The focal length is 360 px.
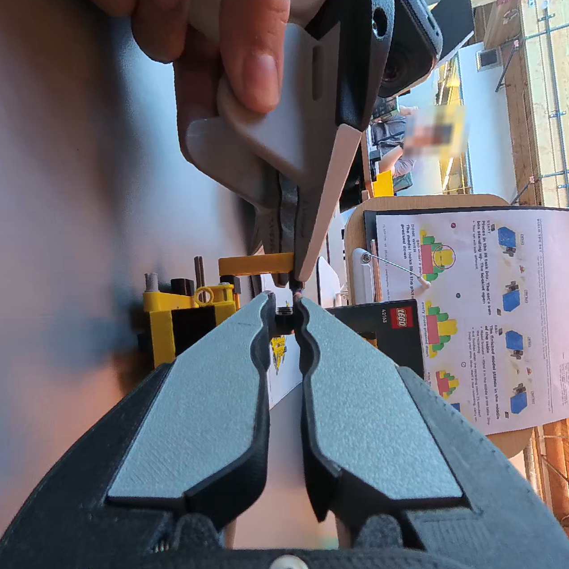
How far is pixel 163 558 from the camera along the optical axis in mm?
47

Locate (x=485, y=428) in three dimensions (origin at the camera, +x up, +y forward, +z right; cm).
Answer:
(-18.7, 43.4, 25.6)

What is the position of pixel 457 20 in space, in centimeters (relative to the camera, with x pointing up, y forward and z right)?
(118.1, 183.6, 79.8)

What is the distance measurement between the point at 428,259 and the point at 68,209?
15.98 inches

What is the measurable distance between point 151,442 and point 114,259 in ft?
0.32

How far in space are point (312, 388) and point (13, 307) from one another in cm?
9.0

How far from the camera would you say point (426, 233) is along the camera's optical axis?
1.483 ft

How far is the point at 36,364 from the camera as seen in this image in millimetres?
108

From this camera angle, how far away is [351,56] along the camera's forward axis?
0.15 m

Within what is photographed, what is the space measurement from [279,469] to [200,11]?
11.28 inches

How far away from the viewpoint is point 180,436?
2.82 inches

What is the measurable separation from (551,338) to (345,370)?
0.51m

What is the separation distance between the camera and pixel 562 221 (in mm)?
503

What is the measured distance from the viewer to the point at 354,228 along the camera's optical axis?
0.44 m

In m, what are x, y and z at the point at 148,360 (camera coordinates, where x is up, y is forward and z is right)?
(-0.035, 0.155, -0.059)

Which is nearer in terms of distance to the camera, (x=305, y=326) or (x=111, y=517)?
(x=111, y=517)

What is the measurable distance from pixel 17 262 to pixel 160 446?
0.255 feet

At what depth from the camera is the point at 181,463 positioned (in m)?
0.07

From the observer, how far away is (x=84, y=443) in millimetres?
70
